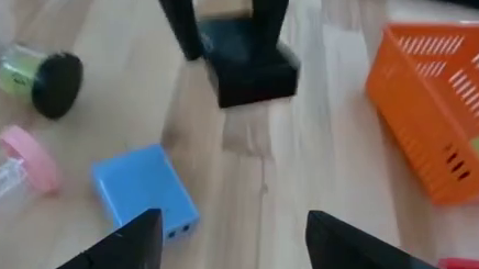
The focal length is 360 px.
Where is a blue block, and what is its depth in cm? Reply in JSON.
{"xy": [143, 191], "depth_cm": 20.2}
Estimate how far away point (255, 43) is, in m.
0.158
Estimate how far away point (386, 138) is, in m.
0.292
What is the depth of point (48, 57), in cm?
22.8
